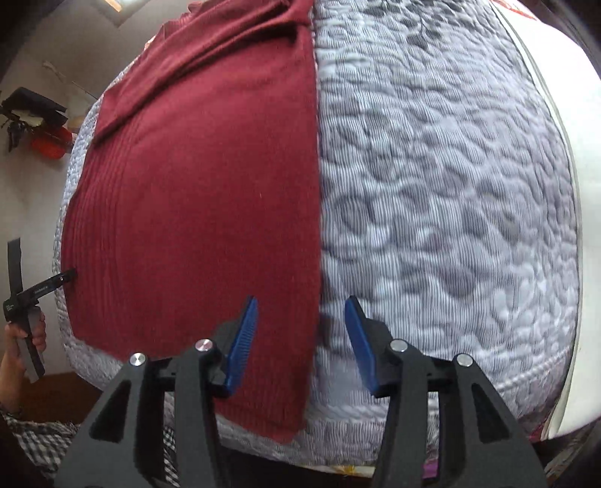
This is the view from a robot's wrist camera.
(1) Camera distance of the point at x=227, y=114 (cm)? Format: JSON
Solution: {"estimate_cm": 18}
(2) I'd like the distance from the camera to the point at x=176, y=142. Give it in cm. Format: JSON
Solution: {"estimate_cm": 19}
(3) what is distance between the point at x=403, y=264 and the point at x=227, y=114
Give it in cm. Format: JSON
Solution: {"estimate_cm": 19}
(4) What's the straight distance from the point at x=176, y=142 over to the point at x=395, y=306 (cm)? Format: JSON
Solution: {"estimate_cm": 24}
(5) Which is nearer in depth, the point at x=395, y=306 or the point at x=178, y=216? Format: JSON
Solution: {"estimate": "point at x=395, y=306"}
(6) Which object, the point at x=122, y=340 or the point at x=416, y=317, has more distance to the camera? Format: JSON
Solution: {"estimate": "point at x=122, y=340"}
